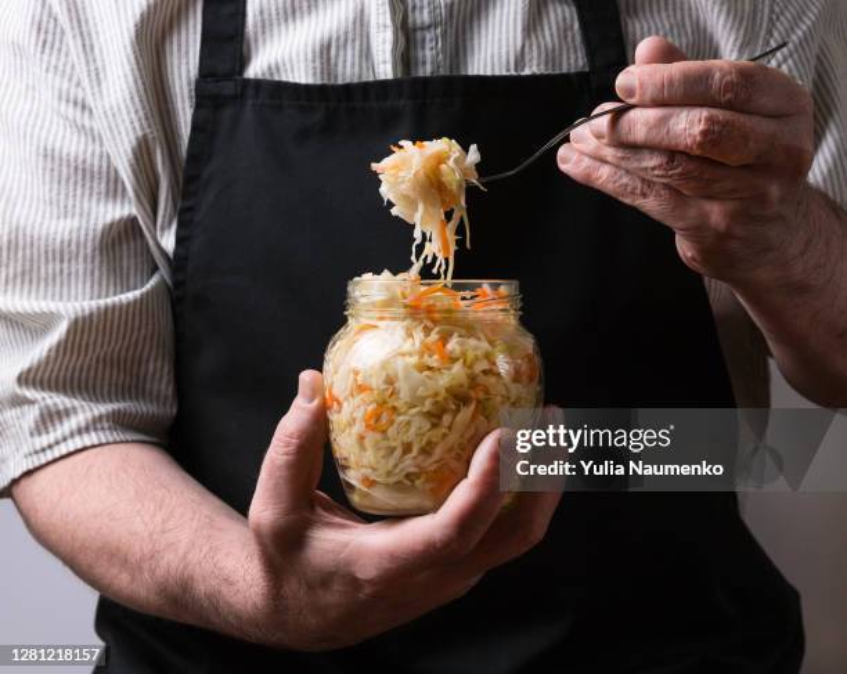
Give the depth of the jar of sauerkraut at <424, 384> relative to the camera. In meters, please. 0.766 meters
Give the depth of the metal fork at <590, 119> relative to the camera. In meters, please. 0.812 meters
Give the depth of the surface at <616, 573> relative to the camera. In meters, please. 0.961 meters
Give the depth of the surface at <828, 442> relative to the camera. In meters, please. 1.199 meters
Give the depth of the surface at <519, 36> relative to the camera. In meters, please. 0.988 meters
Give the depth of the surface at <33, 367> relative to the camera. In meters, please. 0.974 meters
